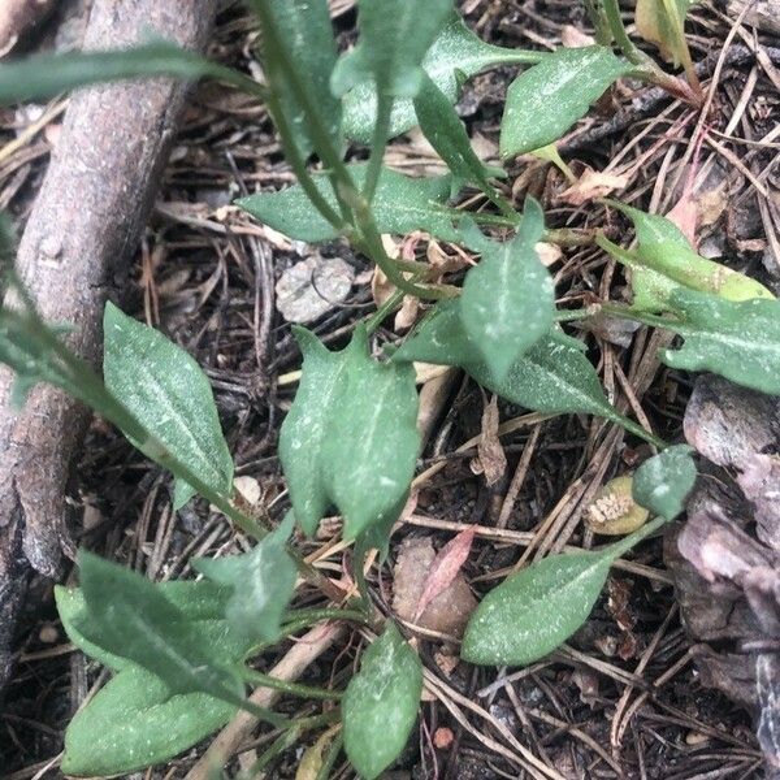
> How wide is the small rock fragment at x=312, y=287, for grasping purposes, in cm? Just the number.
1.0
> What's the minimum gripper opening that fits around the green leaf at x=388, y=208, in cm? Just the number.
1.1
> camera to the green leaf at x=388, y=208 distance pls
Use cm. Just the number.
23.7
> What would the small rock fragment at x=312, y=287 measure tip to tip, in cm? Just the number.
1.5
